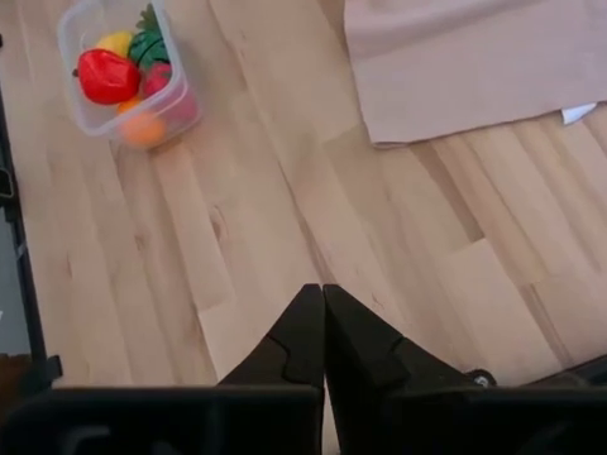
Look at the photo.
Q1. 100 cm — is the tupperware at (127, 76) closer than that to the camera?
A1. yes

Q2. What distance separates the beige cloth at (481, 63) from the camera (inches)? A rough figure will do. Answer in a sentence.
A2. Looking through the camera, the beige cloth at (481, 63) is about 15 in away.

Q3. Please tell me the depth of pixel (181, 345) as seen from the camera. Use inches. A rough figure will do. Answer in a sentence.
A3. The distance between the lens and pixel (181, 345) is 16 in.

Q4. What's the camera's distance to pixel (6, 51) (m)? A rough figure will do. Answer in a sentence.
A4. From where the picture was taken, pixel (6, 51) is about 0.58 m away.

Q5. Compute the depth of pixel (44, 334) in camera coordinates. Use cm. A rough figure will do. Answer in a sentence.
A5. The camera is separated from pixel (44, 334) by 46 cm.

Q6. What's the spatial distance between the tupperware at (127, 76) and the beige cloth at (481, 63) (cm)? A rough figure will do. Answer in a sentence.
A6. The estimated distance from the beige cloth at (481, 63) to the tupperware at (127, 76) is 35 cm.

